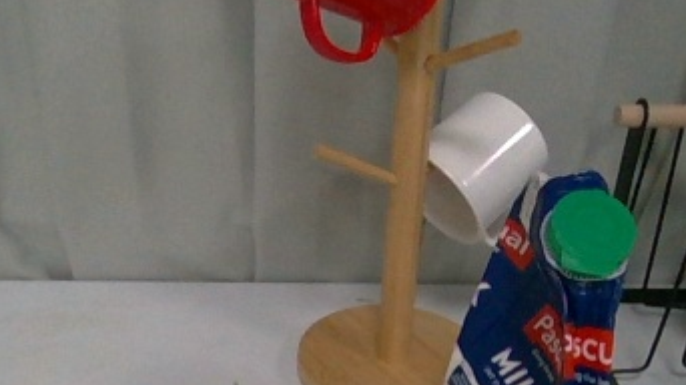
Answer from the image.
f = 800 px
Q1. What distance separates the green cap near (590,233) from the wooden mug stand near (372,359) (cm)? Answer in JSON.
A1. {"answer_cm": 26.3}

Q2. Which of the wooden mug stand near (372,359) and the green cap near (590,233) is at the greater distance from the camera? Answer in JSON.
A2. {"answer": "wooden mug stand"}

Q3. Do you know how wide the green cap near (590,233) is (cm)? Answer in JSON.
A3. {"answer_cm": 3.0}

